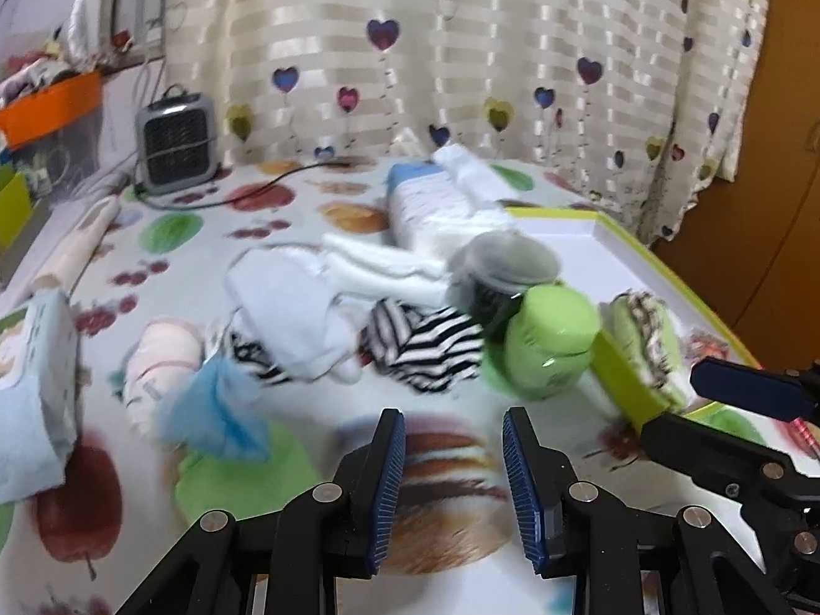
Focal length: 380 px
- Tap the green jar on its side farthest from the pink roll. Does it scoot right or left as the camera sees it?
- left
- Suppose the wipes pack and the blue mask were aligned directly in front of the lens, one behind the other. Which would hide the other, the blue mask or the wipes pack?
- the blue mask
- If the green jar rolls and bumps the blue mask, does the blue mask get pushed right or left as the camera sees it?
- left
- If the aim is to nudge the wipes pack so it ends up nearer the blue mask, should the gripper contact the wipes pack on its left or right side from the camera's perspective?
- right
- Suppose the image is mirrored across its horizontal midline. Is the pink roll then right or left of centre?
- left
